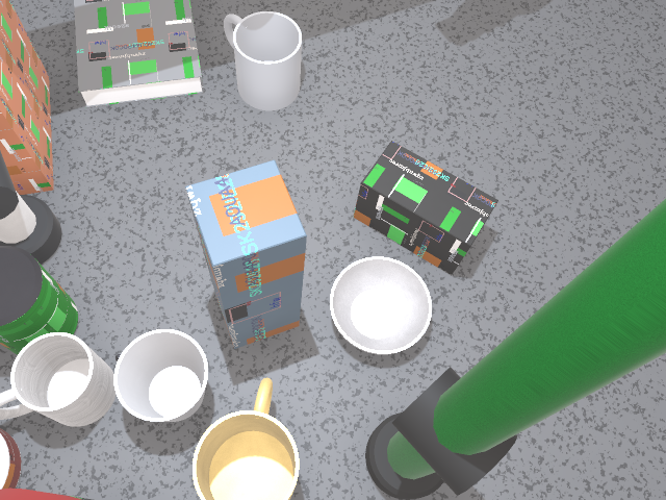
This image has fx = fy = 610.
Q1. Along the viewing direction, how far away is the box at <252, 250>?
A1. 42.2 centimeters.

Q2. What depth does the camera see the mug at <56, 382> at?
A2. 57.6 centimeters.

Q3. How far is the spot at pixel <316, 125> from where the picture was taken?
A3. 72.9 centimeters.

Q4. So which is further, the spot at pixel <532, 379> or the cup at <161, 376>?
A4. The cup at <161, 376>.

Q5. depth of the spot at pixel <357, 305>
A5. 63.3 centimeters.

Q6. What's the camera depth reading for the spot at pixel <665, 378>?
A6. 63.1 centimeters.

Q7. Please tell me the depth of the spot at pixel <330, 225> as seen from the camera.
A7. 67.4 centimeters.

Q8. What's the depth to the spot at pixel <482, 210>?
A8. 60.8 centimeters.

